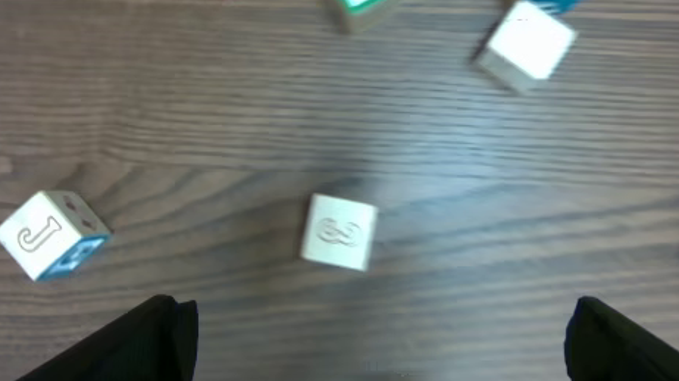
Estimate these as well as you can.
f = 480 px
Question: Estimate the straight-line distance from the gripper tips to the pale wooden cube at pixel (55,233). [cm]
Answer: The gap between the jaw tips and the pale wooden cube at pixel (55,233) is about 19.0 centimetres.

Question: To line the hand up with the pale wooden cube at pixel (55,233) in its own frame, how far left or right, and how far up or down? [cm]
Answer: The sideways and vertical offset from the gripper's axis to the pale wooden cube at pixel (55,233) is 14.3 centimetres to the left and 5.7 centimetres down.

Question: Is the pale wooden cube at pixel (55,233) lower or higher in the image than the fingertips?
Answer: In the image, the pale wooden cube at pixel (55,233) appears higher than the fingertips.

